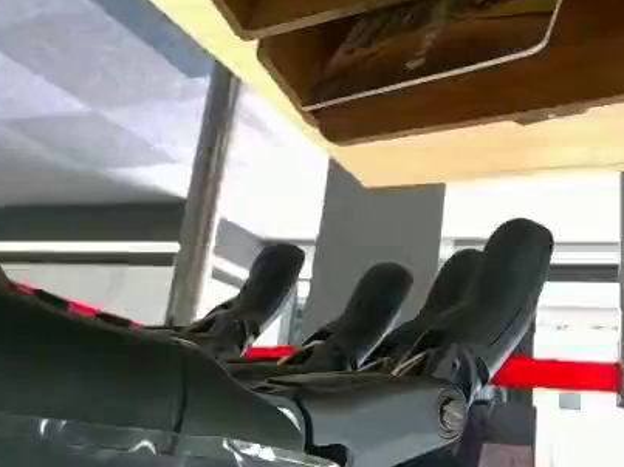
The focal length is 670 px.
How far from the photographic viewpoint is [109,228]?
10.921 feet

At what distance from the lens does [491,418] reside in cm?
103.1

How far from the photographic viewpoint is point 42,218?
11.497 feet

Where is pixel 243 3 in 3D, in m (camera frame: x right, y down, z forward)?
(-0.017, -0.060, 0.173)

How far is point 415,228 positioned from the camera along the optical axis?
1.034m

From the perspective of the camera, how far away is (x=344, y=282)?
1.033 m

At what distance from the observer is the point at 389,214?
3.460ft

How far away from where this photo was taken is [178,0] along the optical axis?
378mm

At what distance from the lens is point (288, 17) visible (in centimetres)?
16.5

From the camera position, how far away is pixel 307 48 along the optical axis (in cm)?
19.0
